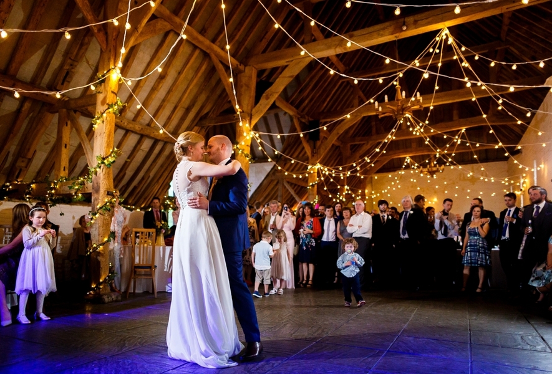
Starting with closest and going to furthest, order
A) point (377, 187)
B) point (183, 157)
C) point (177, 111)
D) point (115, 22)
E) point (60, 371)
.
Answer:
point (60, 371)
point (183, 157)
point (115, 22)
point (177, 111)
point (377, 187)

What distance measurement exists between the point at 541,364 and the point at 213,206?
2.17 meters

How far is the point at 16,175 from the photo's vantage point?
24.4ft

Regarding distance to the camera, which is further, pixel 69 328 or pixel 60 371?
pixel 69 328

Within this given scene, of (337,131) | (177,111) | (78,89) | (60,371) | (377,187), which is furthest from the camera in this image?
(377,187)

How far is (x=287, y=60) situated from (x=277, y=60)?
8.2 inches

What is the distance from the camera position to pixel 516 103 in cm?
1106

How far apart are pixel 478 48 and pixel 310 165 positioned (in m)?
5.30

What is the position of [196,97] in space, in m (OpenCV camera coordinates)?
(-1.84, -2.08, 9.13)

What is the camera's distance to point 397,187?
1800 centimetres

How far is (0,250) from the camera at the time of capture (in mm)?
3549

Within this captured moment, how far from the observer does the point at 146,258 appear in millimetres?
5598

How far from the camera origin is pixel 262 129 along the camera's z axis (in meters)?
12.8

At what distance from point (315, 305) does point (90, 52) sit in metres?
5.66

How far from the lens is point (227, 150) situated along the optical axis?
2.66 meters

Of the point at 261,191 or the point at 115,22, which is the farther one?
the point at 261,191

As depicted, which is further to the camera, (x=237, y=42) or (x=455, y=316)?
(x=237, y=42)

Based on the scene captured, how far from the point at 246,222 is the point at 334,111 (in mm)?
9470

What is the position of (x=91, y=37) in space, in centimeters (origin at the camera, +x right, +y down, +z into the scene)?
(-304, -247, 648)

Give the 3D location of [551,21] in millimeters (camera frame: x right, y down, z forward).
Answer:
(5319, -3202, 7605)

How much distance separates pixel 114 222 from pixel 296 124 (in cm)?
682

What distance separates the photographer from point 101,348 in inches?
104

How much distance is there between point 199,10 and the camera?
7008 millimetres
